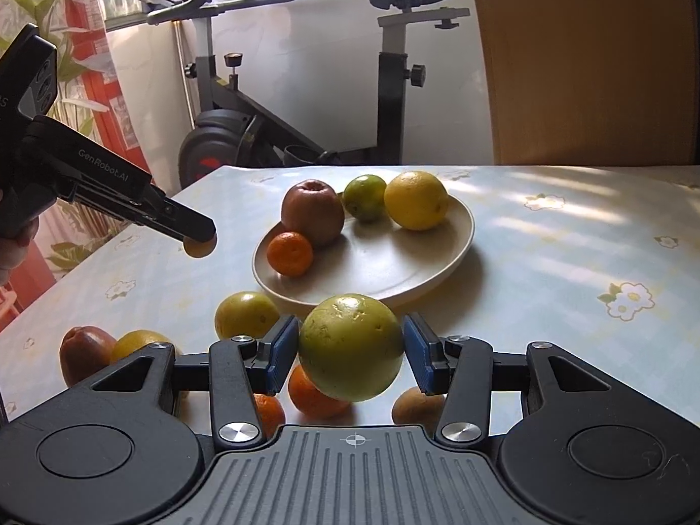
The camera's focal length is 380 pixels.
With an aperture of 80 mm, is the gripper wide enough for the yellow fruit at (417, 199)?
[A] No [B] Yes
[B]

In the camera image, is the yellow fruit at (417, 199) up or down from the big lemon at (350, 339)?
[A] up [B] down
[A]

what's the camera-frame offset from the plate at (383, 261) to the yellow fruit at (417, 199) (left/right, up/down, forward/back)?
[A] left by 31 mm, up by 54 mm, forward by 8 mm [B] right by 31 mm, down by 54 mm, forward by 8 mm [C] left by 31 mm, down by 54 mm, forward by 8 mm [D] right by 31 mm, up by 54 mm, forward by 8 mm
[D]

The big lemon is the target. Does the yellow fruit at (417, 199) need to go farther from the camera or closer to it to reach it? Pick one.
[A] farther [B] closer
[B]

